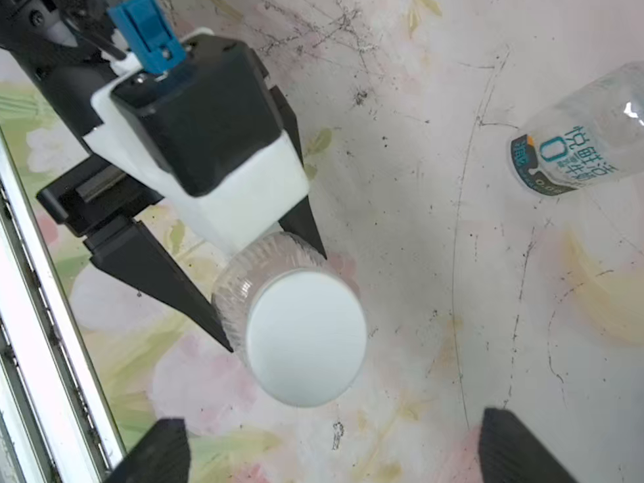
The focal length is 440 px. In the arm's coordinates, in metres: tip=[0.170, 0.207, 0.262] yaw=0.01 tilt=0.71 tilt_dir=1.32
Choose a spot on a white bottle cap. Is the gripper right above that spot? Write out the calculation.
White bottle cap: pixel (305, 339)
Going straight down, the gripper lands at: (302, 391)
Gap right in the image ≈ 0.000 m
Gap up in the image ≈ 0.015 m
Image right, in the arm's axes = (cos(yaw), sin(yaw)) = (cos(0.01), sin(0.01)) = (1.000, 0.010)
Image up, in the arm's axes = (-sin(yaw), cos(yaw)) = (-0.010, 1.000)
Move = gap right * image right + gap up * image up = 0.000 * (1.000, 0.010) + 0.015 * (-0.010, 1.000) = (0.000, 0.015) m
Target = tip + move = (0.170, 0.207) + (0.000, 0.015) = (0.170, 0.222) m
Distance to move = sqrt(0.000^2 + 0.015^2) = 0.015 m
Lined up (within 0.02 m)? 0.015 < 0.02, so yes
